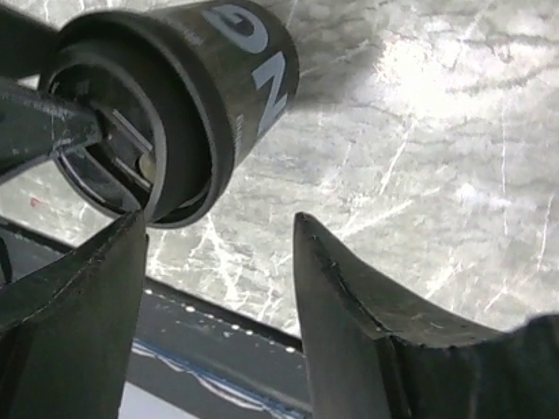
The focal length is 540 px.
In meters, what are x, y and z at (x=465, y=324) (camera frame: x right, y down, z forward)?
(0.026, 0.016, 0.080)

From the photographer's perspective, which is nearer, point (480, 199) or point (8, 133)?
point (8, 133)

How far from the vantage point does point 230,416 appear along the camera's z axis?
16.74 inches

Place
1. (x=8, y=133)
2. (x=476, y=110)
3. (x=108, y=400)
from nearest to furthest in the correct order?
1. (x=108, y=400)
2. (x=8, y=133)
3. (x=476, y=110)

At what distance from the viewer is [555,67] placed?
0.211 meters

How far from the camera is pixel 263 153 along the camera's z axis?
296mm

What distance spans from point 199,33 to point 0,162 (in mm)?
84

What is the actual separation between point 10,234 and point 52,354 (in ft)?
1.447

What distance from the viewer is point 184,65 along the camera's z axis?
17.1 cm

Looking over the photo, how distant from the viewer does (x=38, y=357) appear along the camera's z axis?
0.072 meters

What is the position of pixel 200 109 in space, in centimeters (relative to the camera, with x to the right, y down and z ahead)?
(-2.6, -3.3, 17.3)

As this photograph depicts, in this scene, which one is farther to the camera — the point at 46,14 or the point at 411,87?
the point at 46,14

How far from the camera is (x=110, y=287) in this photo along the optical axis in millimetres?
111

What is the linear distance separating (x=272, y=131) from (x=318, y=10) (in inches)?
2.77

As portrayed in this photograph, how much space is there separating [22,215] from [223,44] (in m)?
0.331

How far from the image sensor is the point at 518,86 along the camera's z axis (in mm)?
221

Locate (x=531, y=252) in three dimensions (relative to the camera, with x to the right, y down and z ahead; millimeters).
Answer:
(113, 19, 254)

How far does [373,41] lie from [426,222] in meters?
0.092

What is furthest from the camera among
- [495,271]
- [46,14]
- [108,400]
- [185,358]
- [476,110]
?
[185,358]

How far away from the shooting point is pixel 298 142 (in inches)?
11.09

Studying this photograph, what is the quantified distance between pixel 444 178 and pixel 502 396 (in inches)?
8.80

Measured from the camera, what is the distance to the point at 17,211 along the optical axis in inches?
17.66

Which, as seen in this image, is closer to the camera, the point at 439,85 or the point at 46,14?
the point at 439,85
